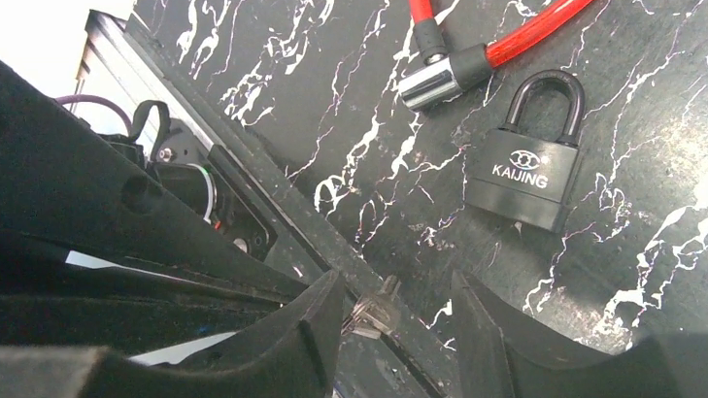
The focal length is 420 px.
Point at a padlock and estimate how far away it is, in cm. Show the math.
Pixel: (522, 172)
Endpoints: (510, 217), (555, 70)
Size in pixels = sqrt((555 - 510)**2 + (217 - 70)**2) = 154 px
Actual size ~ 8.7 cm
Distance from the camera = focal length * actual size / size in pixels = 420 * 8.7 / 154 = 23.7 cm
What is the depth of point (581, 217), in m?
0.243
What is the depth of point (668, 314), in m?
0.222
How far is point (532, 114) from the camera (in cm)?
25.6
